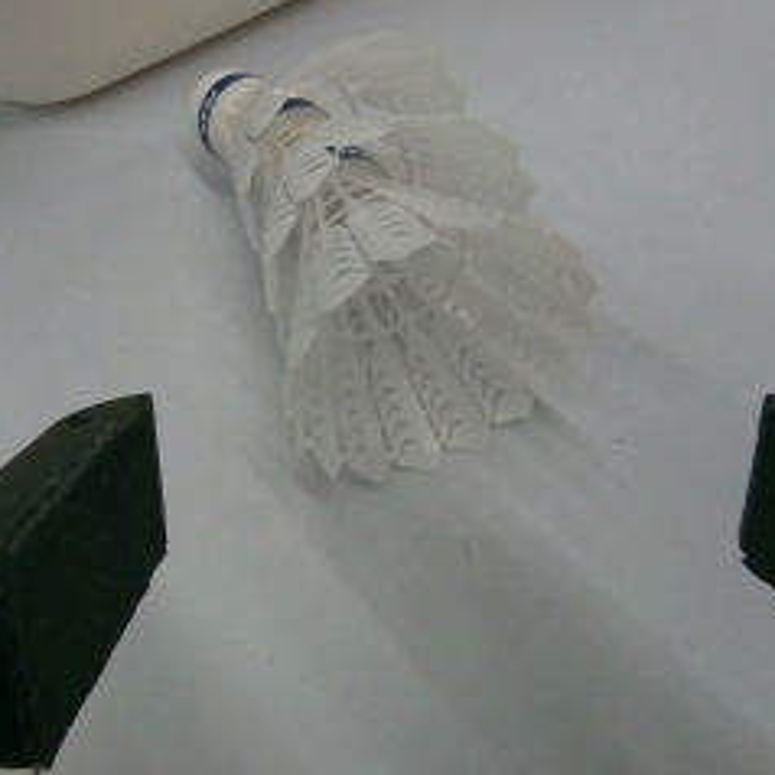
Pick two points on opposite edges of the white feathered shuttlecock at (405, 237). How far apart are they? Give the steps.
Physical size ≈ 9.4 cm
Opposite edges: (346, 43), (470, 448)
Apparent size = √((470 - 346)² + (448 - 43)²) = 424 px
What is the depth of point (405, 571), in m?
0.143
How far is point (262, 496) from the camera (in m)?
0.153
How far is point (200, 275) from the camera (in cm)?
18.7
